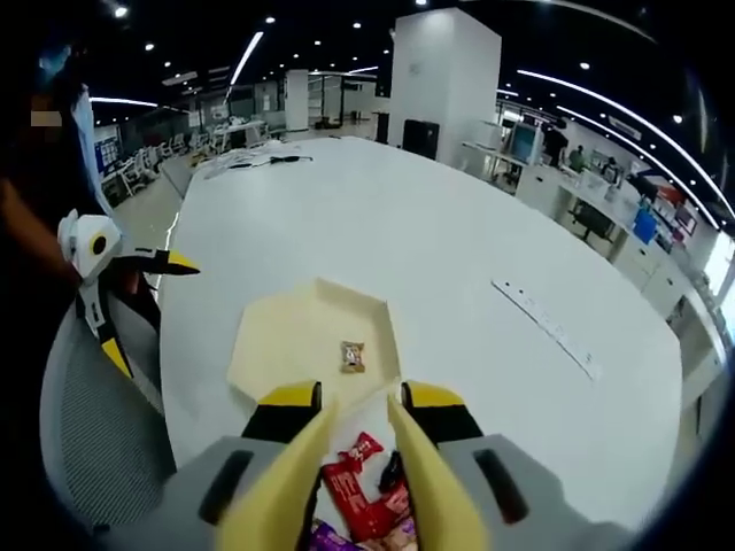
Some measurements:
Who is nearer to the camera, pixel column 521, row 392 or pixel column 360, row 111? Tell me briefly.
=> Pixel column 521, row 392, it seems.
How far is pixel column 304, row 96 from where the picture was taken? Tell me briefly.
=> Around 4.68 meters.
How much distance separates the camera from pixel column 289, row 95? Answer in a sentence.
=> The camera is 4.52 meters from pixel column 289, row 95.
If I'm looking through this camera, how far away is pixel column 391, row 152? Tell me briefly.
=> Approximately 1.22 meters.
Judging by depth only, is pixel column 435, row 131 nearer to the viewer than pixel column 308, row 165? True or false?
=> false
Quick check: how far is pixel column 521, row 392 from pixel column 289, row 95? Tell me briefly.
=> ~6.64 meters
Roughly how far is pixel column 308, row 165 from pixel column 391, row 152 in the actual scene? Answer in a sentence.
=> They're about 0.52 meters apart.
